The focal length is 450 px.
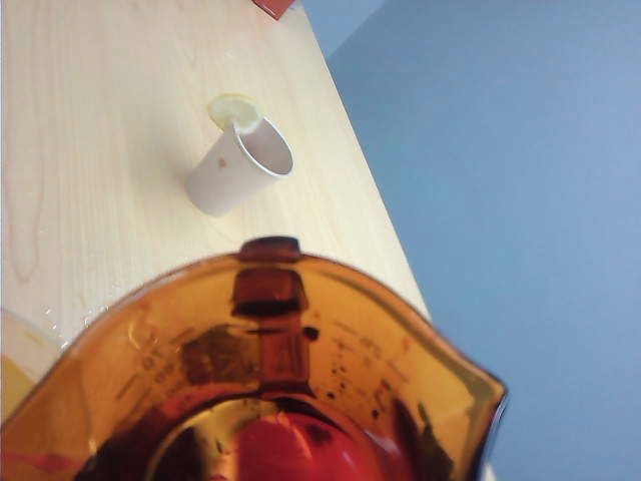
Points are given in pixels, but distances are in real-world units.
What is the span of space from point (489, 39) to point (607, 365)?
123.7 cm

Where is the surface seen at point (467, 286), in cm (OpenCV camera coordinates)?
(50.5, 16.9, 163.4)

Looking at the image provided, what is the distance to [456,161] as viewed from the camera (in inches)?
69.81

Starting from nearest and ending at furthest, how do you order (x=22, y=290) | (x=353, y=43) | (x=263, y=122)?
(x=22, y=290), (x=263, y=122), (x=353, y=43)

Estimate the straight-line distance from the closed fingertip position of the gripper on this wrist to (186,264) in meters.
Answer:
0.334

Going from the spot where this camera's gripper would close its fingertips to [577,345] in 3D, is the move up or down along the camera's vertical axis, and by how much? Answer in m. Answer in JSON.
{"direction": "down", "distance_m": 0.281}

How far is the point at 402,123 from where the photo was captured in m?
2.005

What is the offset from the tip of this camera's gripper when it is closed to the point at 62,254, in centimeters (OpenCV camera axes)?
(-18.0, -2.6, 23.3)

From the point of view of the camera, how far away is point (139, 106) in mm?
469

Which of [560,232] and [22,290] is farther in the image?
[560,232]

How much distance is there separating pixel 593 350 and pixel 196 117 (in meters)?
1.320

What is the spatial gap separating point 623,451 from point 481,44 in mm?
1467

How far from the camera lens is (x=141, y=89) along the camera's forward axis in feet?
1.591

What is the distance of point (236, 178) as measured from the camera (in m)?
0.419

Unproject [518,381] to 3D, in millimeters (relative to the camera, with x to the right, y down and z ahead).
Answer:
(611, 453, 1457)

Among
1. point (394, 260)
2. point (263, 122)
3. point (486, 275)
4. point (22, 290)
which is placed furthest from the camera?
point (486, 275)

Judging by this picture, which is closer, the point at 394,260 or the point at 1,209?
the point at 1,209

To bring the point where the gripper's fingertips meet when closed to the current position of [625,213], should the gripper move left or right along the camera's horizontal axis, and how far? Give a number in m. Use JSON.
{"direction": "right", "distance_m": 0.895}

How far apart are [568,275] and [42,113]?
1452 mm

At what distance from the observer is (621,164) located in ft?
4.546

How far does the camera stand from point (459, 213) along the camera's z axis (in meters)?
1.715

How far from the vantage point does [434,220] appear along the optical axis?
5.844ft

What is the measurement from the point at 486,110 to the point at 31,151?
165.9cm

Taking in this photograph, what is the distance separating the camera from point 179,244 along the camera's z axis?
0.414 metres

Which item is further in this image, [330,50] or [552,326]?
[330,50]

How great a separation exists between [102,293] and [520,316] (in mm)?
1420

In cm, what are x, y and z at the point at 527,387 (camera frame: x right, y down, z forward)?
(63.0, 46.5, 143.6)
